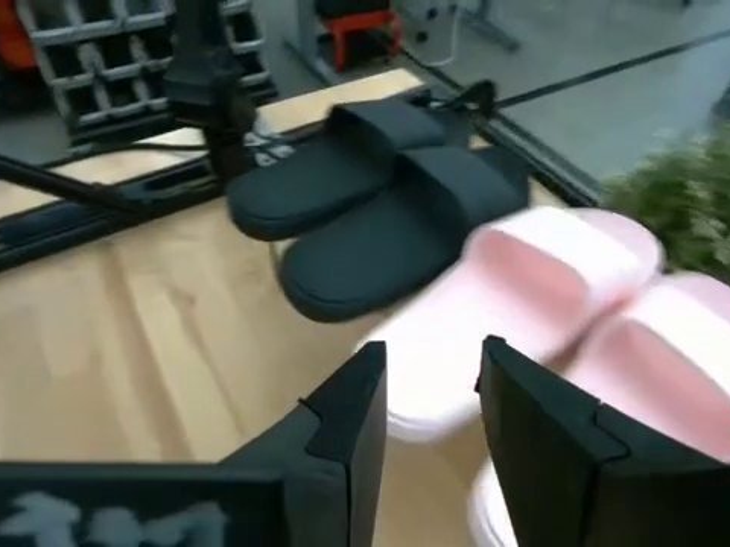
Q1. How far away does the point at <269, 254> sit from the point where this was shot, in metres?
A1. It's about 0.596 m away.

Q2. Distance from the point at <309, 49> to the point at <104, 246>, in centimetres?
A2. 231.1 cm or so.

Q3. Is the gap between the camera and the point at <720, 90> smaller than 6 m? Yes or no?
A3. yes

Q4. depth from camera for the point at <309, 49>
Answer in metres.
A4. Somewhere near 2.610 m.

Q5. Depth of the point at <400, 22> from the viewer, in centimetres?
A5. I'd say 296.2 cm.

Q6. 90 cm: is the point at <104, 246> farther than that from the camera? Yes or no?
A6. no

